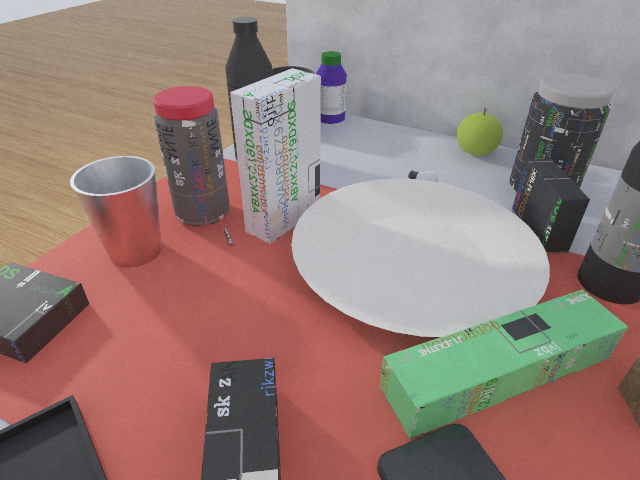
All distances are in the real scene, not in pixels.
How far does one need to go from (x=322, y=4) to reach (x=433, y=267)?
1.562 ft

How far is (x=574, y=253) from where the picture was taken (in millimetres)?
512

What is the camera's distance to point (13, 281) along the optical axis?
1.412 feet

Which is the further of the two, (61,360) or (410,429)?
(61,360)

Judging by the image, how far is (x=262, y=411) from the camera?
316 mm

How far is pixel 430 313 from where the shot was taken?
429 mm

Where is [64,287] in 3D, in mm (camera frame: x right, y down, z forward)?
(-227, 42, 425)

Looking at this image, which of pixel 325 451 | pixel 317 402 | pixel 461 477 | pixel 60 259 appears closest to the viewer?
pixel 461 477

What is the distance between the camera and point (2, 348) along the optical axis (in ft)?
1.282

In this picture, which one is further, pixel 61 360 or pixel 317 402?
pixel 61 360

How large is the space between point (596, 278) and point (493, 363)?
0.181 meters

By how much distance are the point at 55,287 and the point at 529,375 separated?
1.320 ft

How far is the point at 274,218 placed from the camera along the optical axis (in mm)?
508

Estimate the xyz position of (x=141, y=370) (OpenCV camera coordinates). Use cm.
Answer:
(-14.5, 10.6, 38.8)

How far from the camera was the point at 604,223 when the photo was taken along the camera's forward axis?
43.4cm

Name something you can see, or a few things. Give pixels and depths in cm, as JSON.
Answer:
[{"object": "plate", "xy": [419, 256], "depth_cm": 50.0}]

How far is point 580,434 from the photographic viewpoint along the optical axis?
34.5 cm

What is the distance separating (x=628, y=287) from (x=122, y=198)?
0.469 m
